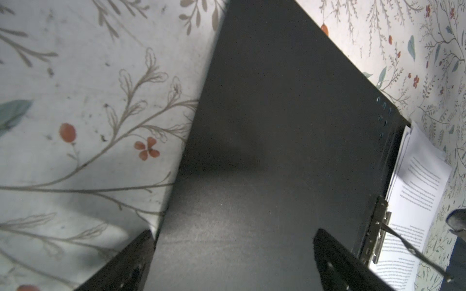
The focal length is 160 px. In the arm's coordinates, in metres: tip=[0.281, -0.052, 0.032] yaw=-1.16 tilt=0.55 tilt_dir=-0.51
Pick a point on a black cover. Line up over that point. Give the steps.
Black cover: pixel (288, 160)
Going straight down, the gripper lands at: (217, 219)
Gap right in the picture ≈ 0.064 m
Gap up in the picture ≈ 0.032 m
Picture right, in the arm's axes = (cos(yaw), sin(yaw)) = (cos(-1.16), sin(-1.16)) = (0.399, -0.917)
Picture up, in the arm's axes = (-sin(yaw), cos(yaw)) = (0.917, 0.399)
Move = gap right × picture right + gap up × picture up = 0.064 × (0.399, -0.917) + 0.032 × (0.917, 0.399) = (0.055, -0.046) m
Goal = tip + move = (0.281, -0.052) + (0.055, -0.046) = (0.336, -0.098) m
Distance to move = √(0.055² + (-0.046)²) = 0.072 m
Lined up before moving (within 0.02 m)? 0.072 ≥ 0.02, so no
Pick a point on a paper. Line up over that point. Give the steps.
Paper: pixel (421, 172)
Going straight down, the gripper lands at: (217, 219)
Gap right in the picture ≈ 0.377 m
Gap up in the picture ≈ -0.021 m (measured parallel to the ground, though from here the point appears above the landing spot)
Picture right, in the arm's axes = (cos(yaw), sin(yaw)) = (cos(-1.16), sin(-1.16)) = (0.399, -0.917)
Picture up, in the arm's axes = (-sin(yaw), cos(yaw)) = (0.917, 0.399)
Move = gap right × picture right + gap up × picture up = 0.377 × (0.399, -0.917) + (-0.021) × (0.917, 0.399) = (0.131, -0.354) m
Goal = tip + move = (0.281, -0.052) + (0.131, -0.354) = (0.412, -0.406) m
Distance to move = √(0.131² + (-0.354)²) = 0.377 m
Lined up before moving (within 0.02 m)? 0.377 ≥ 0.02, so no
